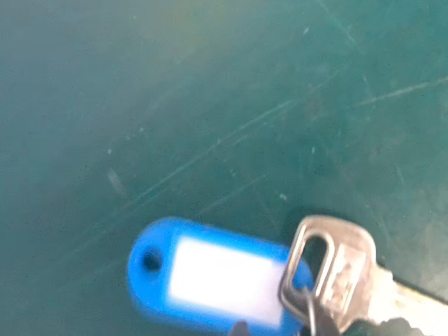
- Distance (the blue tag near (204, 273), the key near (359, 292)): 3.9 cm
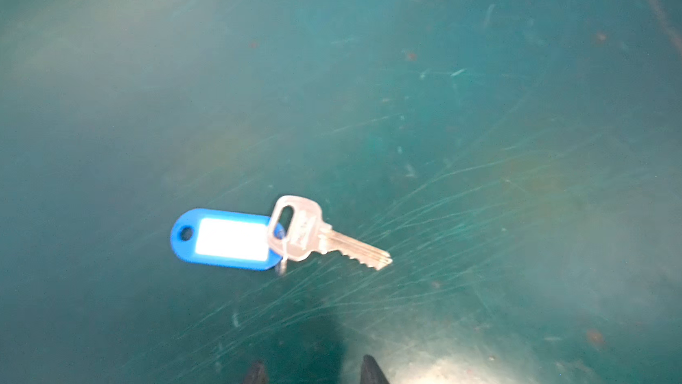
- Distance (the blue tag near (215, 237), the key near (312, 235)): 4.2 cm
